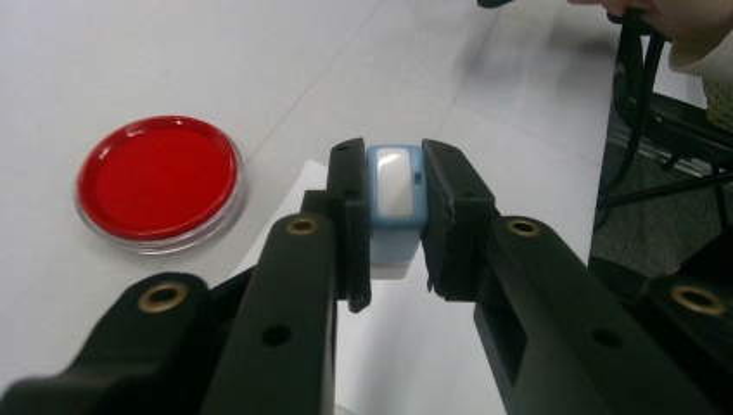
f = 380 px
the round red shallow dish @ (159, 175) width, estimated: 7 centimeters
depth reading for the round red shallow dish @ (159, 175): 19 centimeters
